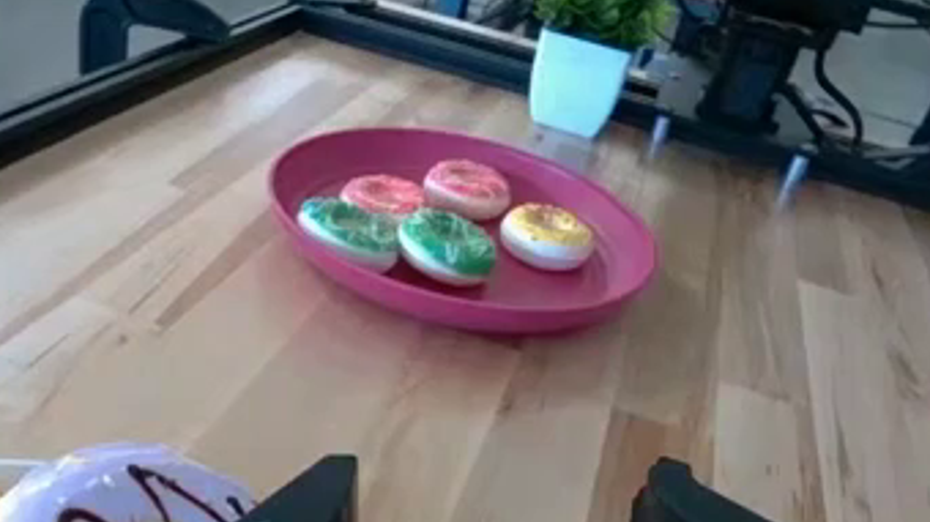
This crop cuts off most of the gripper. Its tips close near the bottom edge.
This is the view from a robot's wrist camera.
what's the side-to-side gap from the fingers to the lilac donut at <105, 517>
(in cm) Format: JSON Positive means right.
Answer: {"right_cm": -6}
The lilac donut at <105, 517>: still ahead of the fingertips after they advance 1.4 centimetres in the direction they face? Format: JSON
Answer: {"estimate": true}
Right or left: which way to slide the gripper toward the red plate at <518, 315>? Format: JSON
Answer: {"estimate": "right"}
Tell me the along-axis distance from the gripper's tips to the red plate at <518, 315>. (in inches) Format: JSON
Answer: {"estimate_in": 11}
